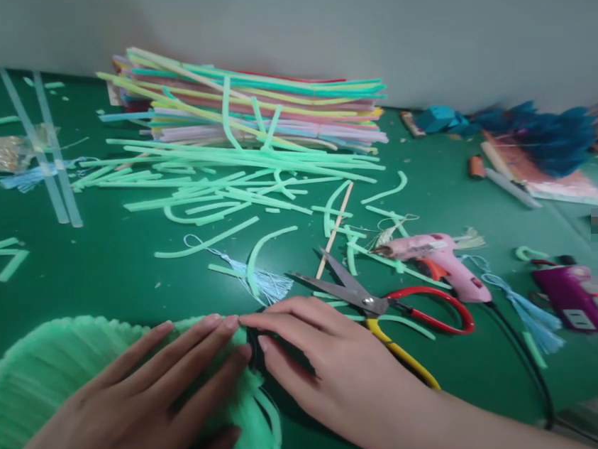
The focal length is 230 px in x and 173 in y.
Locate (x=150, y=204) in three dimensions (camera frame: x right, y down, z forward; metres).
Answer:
(-0.151, -0.028, 0.210)

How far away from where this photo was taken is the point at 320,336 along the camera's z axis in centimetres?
13.6

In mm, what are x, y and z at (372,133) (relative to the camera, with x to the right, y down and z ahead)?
(96, -163, 353)

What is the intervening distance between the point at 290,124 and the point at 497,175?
0.40 meters

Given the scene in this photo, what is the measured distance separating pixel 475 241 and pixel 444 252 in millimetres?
99

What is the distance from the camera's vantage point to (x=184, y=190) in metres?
0.23

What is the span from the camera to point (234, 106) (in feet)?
0.89

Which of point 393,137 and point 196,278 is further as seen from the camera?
point 393,137

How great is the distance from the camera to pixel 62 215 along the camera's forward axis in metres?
0.17

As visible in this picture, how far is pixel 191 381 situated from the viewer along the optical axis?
13.1cm

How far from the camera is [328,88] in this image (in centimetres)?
32.2

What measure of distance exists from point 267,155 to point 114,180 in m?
0.17

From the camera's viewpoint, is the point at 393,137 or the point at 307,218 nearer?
the point at 307,218

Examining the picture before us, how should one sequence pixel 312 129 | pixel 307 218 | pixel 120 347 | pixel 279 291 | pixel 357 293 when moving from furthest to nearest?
pixel 312 129 → pixel 307 218 → pixel 357 293 → pixel 279 291 → pixel 120 347

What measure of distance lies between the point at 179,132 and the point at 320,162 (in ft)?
0.59

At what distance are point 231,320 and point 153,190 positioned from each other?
18.9 cm

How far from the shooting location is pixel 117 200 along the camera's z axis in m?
0.20

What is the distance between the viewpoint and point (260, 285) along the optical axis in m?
0.21

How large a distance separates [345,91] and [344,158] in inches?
4.04

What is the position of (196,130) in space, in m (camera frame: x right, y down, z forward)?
(-0.116, -0.141, 0.252)

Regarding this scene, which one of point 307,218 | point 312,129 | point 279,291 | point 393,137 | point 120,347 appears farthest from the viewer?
point 393,137

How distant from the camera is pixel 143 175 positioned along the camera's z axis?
0.23 metres

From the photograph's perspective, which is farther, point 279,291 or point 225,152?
point 225,152
